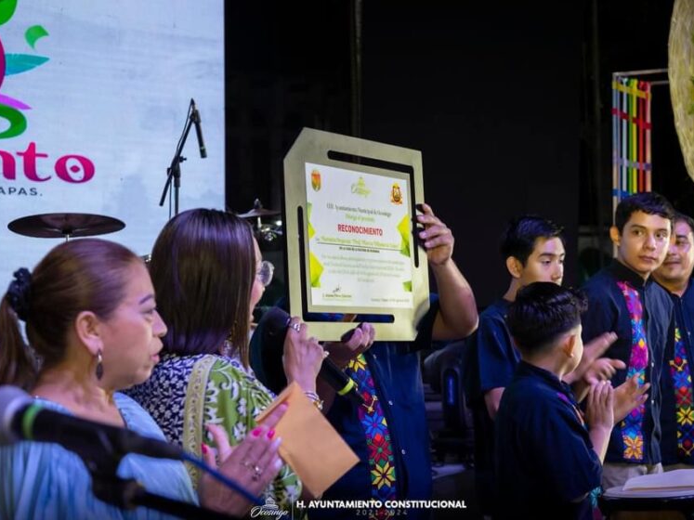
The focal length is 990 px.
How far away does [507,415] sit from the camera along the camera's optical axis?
94.1 inches

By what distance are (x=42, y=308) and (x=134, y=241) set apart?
322cm

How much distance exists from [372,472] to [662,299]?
1.78 metres

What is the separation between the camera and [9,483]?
1.39m

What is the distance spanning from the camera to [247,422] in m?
1.66

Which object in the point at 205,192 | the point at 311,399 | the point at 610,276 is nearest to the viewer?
the point at 311,399

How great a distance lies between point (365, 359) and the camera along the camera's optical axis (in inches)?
95.2

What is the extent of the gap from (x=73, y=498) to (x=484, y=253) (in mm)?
3905

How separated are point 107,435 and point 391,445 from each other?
1.43 meters

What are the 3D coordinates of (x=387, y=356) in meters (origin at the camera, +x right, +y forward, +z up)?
(0.10, 2.48, -0.24)

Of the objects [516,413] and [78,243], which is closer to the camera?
[78,243]

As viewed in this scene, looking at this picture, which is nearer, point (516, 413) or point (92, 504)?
point (92, 504)

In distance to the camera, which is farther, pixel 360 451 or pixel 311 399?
pixel 360 451

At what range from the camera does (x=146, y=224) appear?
469 cm

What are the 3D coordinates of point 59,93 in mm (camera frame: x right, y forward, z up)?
(-1285, 4461, 747)

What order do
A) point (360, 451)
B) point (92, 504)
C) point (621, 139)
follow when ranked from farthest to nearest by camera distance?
point (621, 139), point (360, 451), point (92, 504)

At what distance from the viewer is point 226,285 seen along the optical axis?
5.91 feet

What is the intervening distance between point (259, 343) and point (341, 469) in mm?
608

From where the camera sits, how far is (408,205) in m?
2.33

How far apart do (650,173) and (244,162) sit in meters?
2.46

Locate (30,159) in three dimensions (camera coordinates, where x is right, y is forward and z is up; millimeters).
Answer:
(-1401, 4407, 446)

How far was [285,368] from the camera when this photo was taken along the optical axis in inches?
77.1

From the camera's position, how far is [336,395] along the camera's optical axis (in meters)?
2.35
